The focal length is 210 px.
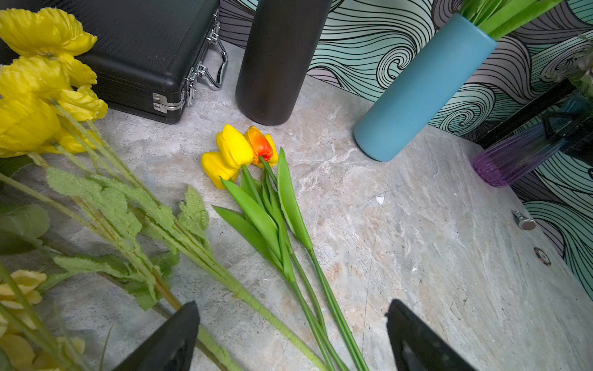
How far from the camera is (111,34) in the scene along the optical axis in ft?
0.793

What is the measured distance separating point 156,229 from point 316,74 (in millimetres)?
513

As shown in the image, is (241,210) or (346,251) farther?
(346,251)

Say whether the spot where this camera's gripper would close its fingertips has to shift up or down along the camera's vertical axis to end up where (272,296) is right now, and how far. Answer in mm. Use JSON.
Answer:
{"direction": "down", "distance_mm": 57}

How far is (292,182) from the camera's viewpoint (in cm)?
31.6

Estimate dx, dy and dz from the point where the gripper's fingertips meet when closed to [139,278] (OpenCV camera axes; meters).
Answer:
(-0.125, 0.018, 0.074)

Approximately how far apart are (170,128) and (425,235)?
438 mm

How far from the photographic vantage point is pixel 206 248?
207 millimetres

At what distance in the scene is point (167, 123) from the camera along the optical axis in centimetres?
27.5

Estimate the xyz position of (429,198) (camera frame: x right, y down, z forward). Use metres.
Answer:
(0.284, 0.017, 0.432)

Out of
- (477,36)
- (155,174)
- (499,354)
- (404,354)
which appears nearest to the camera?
(404,354)

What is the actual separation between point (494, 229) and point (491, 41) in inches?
15.18

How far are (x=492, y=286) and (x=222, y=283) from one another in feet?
1.498

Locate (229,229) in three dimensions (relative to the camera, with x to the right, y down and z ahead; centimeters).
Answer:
(-7.3, 4.4, 24.1)

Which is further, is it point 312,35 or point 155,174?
point 312,35

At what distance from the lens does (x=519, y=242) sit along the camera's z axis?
482 millimetres

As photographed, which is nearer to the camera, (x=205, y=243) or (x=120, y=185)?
(x=120, y=185)

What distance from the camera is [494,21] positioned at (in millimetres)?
258

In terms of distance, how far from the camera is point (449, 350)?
0.065 meters

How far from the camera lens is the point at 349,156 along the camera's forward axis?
40.3 cm

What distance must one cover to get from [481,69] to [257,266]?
75.9cm

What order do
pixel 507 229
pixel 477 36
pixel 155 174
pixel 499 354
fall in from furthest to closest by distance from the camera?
pixel 507 229 → pixel 499 354 → pixel 477 36 → pixel 155 174

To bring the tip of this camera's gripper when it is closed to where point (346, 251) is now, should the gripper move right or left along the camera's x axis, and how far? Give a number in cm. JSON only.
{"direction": "right", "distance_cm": 7.5}

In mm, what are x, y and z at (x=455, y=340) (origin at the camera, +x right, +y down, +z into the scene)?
(220, 191, 279)

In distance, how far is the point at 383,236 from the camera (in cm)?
32.8

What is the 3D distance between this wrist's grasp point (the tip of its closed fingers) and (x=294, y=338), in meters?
0.142

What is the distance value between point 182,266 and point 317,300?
0.478ft
